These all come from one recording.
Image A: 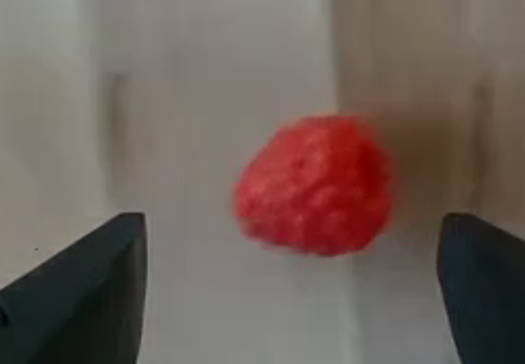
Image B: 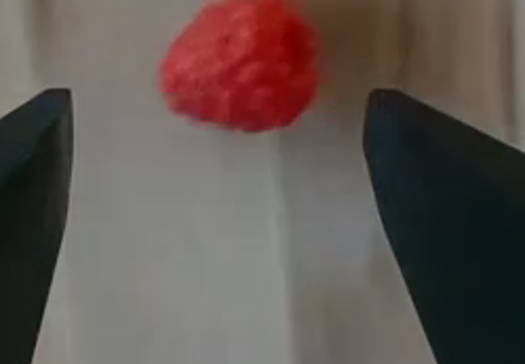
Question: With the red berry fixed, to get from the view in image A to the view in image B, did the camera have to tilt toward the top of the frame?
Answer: no

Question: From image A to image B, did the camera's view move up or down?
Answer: down

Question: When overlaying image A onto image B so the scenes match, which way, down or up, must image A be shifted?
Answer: up

